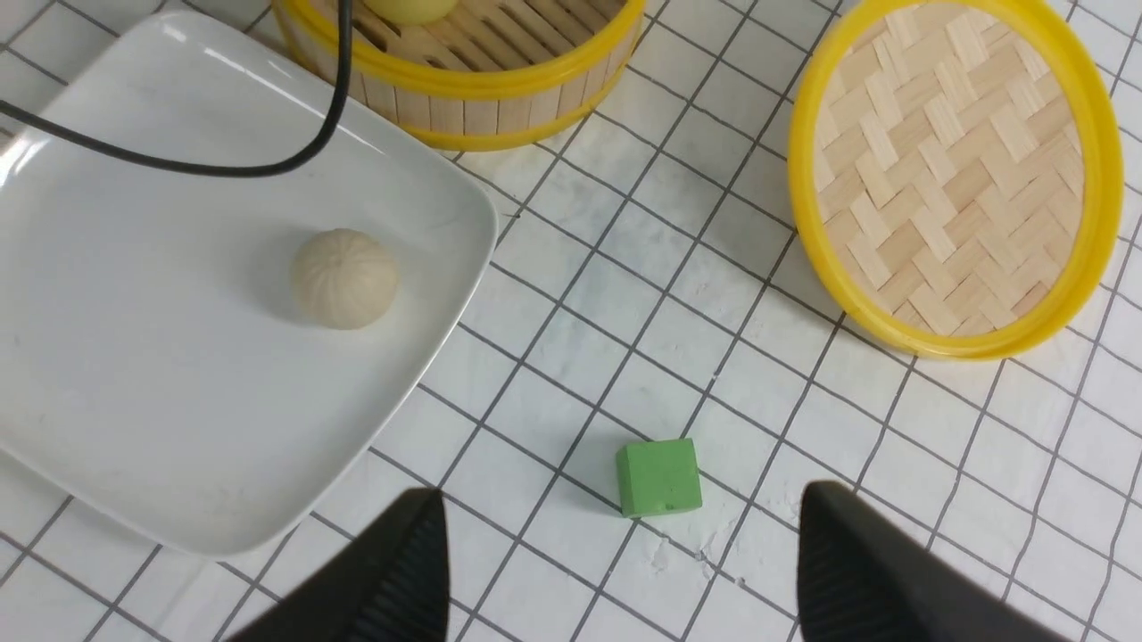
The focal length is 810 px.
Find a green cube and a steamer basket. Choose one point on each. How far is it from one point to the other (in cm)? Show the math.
Green cube: pixel (660, 489), depth ~ 39.1 cm
Steamer basket: pixel (489, 77), depth ~ 41.8 cm
Offset across the image ~ 22.5 cm
Depth offset = 41.8 - 39.1 = 2.7 cm
Total distance = sqrt(offset across the image**2 + depth offset**2) = sqrt(22.5**2 + 2.7**2) = 22.7 cm
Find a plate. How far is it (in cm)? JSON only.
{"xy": [196, 407], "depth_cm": 40.4}
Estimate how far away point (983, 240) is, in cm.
47.1
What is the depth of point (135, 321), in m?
0.413
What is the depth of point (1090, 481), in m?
0.465
